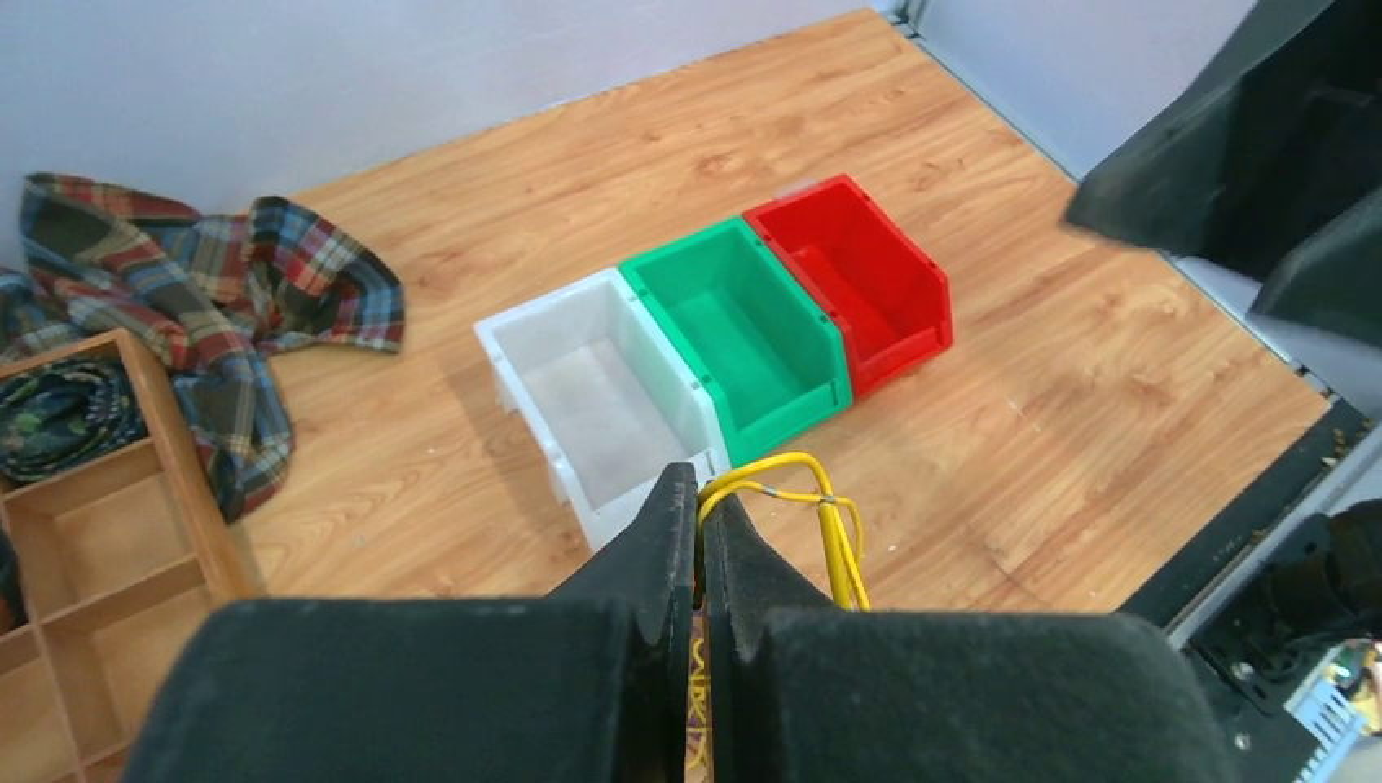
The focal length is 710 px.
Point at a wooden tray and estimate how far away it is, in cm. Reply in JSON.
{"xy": [118, 526], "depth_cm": 46.1}
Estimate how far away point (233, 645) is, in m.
0.03
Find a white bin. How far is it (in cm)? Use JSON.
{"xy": [597, 382], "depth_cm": 59.1}
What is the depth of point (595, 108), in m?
0.76
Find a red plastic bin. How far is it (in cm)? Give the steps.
Position in the image: (866, 273)
Edge pixels: (809, 188), (917, 365)
Apparent size = √((917 − 809)² + (365 − 188)²) = 207 px
Real size ≈ 18.5 cm
Distance from the camera = focal length × real size ÷ apparent size = 710 × 18.5 ÷ 207 = 63.5 cm
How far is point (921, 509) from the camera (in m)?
0.57
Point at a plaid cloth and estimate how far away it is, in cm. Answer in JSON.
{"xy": [246, 286], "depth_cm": 56.1}
